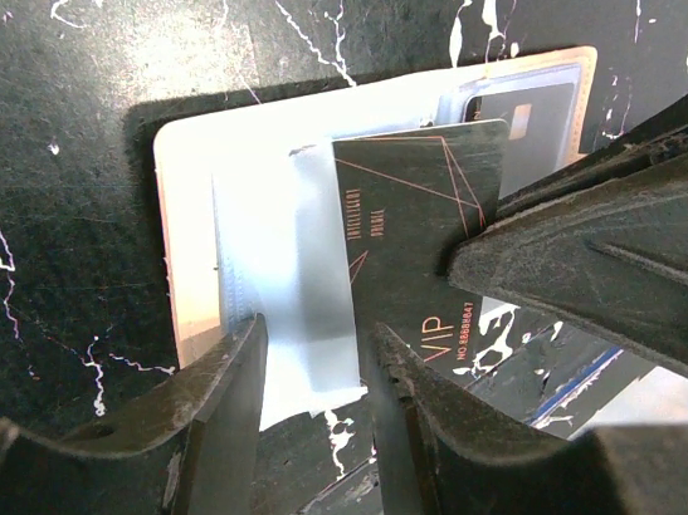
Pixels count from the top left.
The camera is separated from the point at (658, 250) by 13 centimeters.
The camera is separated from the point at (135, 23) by 10 centimeters.
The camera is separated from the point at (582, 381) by 33 centimeters.
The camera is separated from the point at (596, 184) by 14 centimeters.
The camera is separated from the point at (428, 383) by 10 centimeters.
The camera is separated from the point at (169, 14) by 11 centimeters.
